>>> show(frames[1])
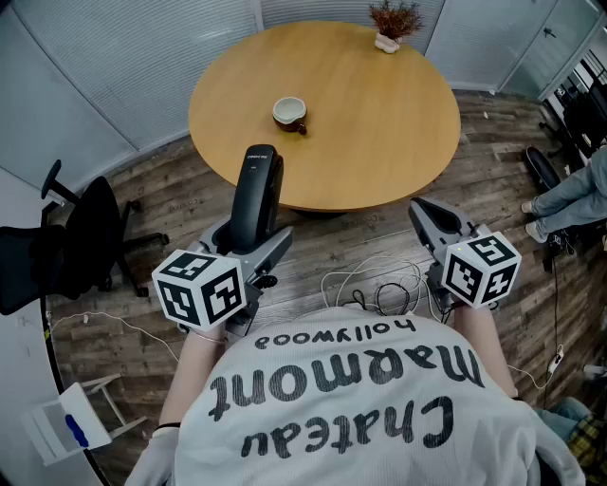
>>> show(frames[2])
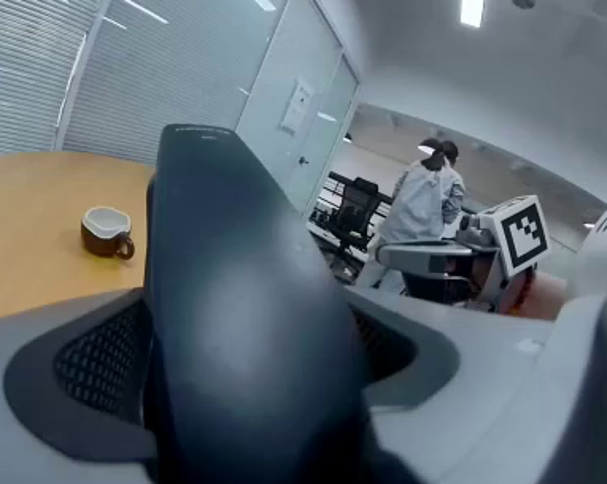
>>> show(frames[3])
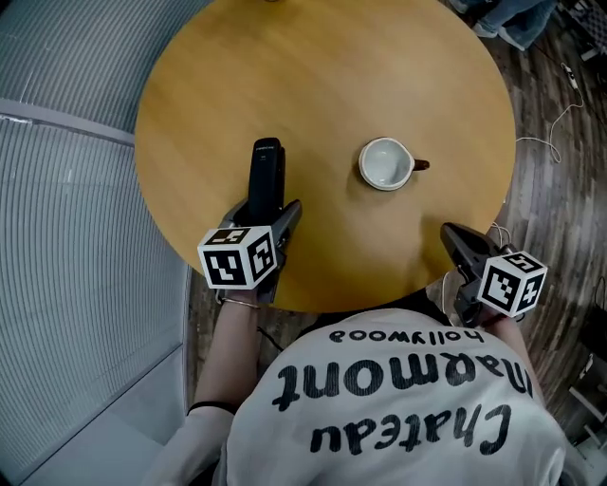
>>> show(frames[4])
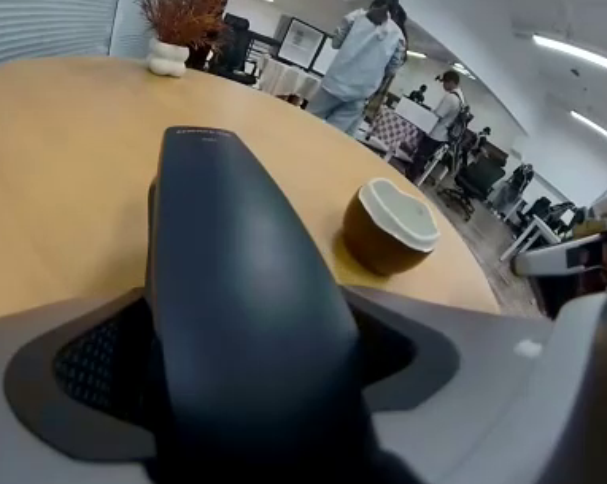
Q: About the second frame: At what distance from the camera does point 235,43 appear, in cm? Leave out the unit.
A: 102.4
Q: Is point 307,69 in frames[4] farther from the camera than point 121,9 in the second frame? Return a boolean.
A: true
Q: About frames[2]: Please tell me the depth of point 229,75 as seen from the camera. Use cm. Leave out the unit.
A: 112.5
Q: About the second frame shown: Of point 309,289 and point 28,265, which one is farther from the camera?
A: point 28,265
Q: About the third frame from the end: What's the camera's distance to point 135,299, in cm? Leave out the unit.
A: 7.6
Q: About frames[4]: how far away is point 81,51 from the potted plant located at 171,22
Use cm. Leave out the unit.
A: 56.0
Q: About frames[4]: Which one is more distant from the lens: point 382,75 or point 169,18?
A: point 382,75
